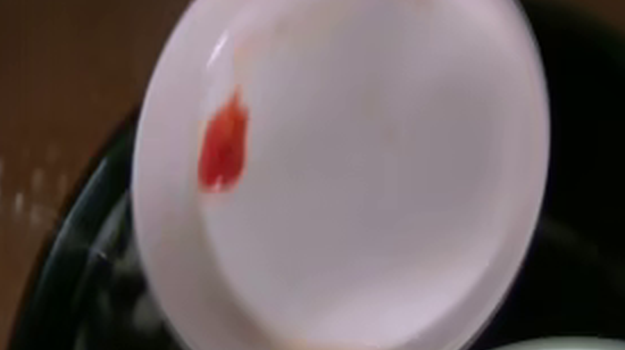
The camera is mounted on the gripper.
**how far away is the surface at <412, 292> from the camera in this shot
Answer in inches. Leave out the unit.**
10.6

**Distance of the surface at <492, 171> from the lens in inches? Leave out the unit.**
10.0

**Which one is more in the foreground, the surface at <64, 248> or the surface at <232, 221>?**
surface at <232, 221>

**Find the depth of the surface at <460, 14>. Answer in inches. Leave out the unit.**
10.7

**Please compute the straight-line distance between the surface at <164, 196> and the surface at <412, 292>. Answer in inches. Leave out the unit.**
5.0

